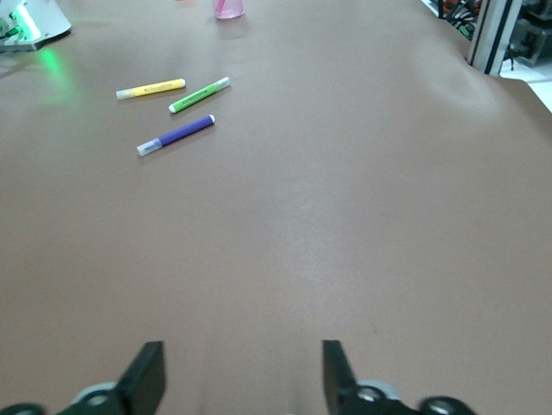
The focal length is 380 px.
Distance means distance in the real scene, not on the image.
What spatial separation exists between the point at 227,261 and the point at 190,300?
0.058 meters

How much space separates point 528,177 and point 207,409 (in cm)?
43.8

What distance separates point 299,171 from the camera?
0.504m

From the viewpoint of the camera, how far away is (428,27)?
0.821 meters

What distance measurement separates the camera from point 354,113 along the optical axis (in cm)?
59.5

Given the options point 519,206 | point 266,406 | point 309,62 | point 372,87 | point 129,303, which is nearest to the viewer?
point 266,406

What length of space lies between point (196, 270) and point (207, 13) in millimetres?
903

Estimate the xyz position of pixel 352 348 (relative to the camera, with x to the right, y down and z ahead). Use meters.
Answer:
(0.066, 0.122, 0.321)

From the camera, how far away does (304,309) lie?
1.158 feet

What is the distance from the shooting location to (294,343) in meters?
0.329

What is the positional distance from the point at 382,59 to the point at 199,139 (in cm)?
39.6

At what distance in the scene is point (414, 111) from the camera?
58.5cm

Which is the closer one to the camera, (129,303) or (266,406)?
(266,406)

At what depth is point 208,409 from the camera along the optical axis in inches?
11.59

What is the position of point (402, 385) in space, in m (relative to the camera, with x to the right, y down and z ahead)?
(0.101, 0.142, 0.296)

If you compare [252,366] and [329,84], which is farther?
[329,84]

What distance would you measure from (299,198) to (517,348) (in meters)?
0.265

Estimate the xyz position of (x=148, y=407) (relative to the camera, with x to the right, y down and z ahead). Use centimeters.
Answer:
(-4.6, 7.2, 13.1)

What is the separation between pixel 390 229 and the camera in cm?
41.5

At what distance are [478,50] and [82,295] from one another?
69.1cm

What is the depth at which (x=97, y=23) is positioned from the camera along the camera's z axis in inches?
42.61

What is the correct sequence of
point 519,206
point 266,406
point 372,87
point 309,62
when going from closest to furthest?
point 266,406
point 519,206
point 372,87
point 309,62
